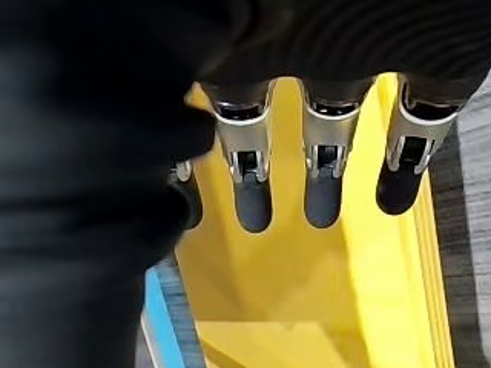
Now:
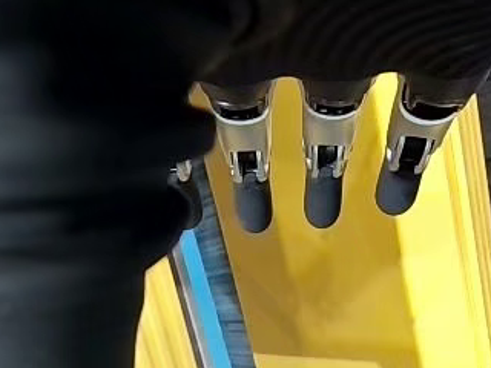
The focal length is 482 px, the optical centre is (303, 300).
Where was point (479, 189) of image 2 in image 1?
hidden
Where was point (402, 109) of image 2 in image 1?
on the gripper
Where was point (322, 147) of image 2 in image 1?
on the gripper
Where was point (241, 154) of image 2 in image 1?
on the gripper
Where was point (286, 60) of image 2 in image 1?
on the gripper
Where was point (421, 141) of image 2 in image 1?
on the gripper
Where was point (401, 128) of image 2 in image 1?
on the gripper
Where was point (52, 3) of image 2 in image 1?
on the gripper
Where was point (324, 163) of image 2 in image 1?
on the gripper
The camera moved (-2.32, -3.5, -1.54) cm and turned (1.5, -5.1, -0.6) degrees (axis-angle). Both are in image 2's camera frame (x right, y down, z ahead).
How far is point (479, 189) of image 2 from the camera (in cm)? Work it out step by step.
In image 1: hidden, so can't triangulate
Estimated depth: about 47.0 cm
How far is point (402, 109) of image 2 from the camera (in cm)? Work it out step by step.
In image 1: it moves with the camera, so can't triangulate
Estimated depth: about 12.5 cm
